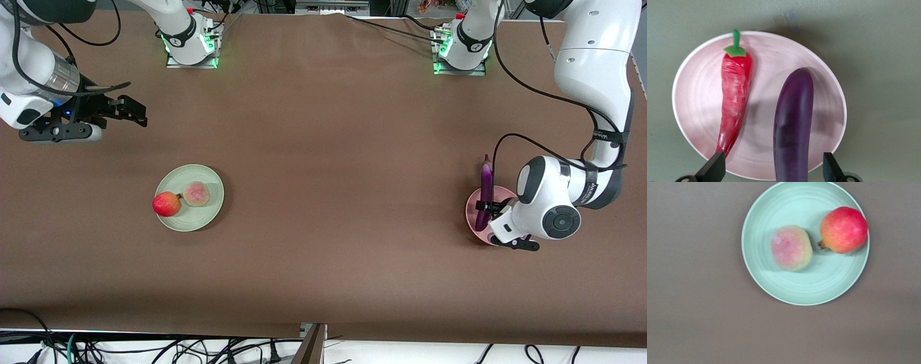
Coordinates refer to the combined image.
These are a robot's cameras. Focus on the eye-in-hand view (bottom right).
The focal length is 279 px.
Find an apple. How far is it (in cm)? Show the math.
Pixel: (844, 229)
Edges: (820, 230), (867, 230)
Apparent size = 867 − 820 = 47 px
True size ≈ 7.7 cm
Distance from the camera = focal length × true size / apparent size = 279 × 7.7 / 47 = 45.7 cm
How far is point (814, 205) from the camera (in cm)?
49.4
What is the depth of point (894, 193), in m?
0.485
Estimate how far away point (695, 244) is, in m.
0.526
